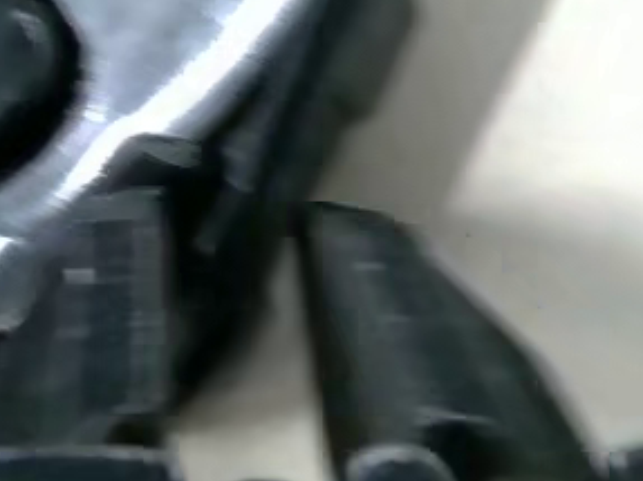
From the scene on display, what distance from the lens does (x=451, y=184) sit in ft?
0.397

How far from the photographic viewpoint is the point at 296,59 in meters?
0.103

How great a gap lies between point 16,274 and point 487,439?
6.3cm

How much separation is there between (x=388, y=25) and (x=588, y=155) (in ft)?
0.097

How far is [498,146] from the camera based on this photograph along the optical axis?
0.393ft

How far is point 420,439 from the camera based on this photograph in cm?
7.1

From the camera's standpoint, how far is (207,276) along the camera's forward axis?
113mm

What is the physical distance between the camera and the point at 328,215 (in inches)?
4.19

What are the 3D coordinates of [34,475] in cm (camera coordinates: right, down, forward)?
(-2.0, 1.6, 6.1)

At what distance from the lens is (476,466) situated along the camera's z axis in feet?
0.233

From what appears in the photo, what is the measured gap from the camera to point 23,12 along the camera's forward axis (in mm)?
112

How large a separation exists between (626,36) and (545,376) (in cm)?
5.4

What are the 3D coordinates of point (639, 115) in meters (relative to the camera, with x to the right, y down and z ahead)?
(0.038, -0.015, 0.115)

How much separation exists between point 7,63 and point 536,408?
7.5cm

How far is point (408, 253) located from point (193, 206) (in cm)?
3.0

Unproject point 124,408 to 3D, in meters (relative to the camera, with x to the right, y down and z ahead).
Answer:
(-0.015, 0.013, 0.068)

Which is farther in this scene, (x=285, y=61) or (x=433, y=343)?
(x=285, y=61)

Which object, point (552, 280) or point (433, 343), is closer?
point (433, 343)

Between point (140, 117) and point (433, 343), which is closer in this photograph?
point (433, 343)

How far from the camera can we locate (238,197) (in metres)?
0.109

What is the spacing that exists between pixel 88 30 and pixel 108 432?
0.057m
